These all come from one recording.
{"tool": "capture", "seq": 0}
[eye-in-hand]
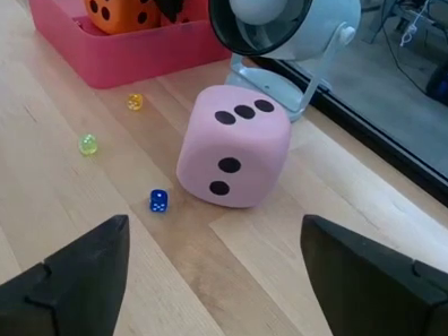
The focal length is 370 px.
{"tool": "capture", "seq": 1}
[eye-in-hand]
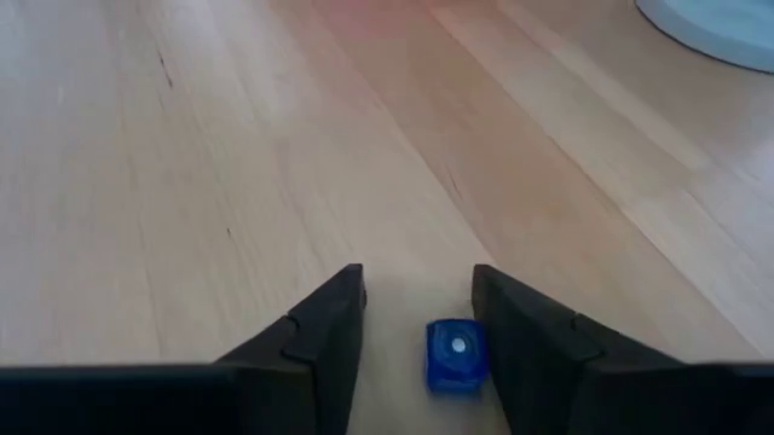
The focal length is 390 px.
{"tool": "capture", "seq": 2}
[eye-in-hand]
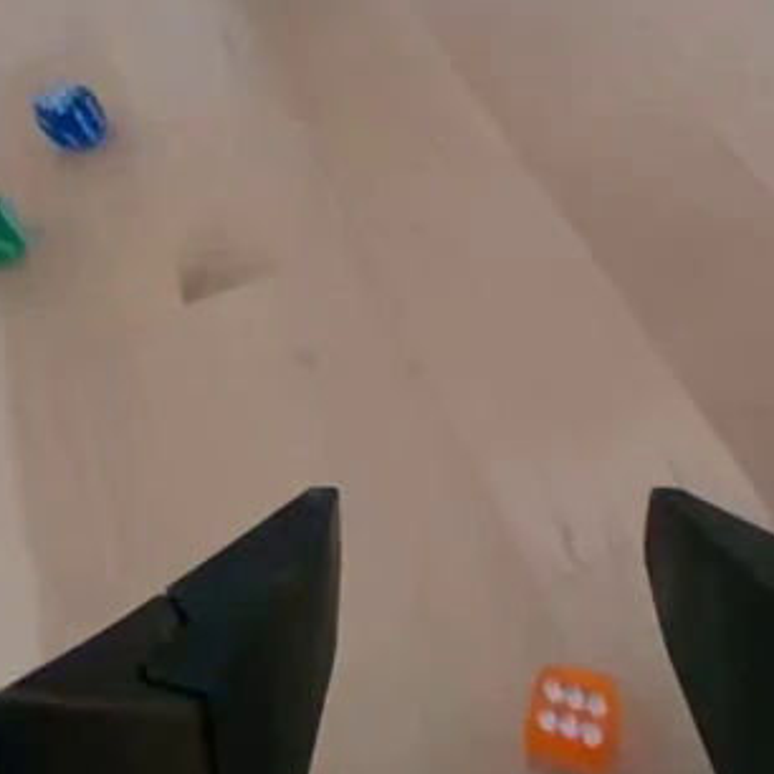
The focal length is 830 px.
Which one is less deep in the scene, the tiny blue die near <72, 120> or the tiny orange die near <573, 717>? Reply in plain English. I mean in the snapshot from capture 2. For the tiny blue die near <72, 120> versus the tiny orange die near <573, 717>, closer to the camera is the tiny orange die.
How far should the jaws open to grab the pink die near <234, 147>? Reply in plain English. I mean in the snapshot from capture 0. The width of the pink die near <234, 147> is 3.1 inches.
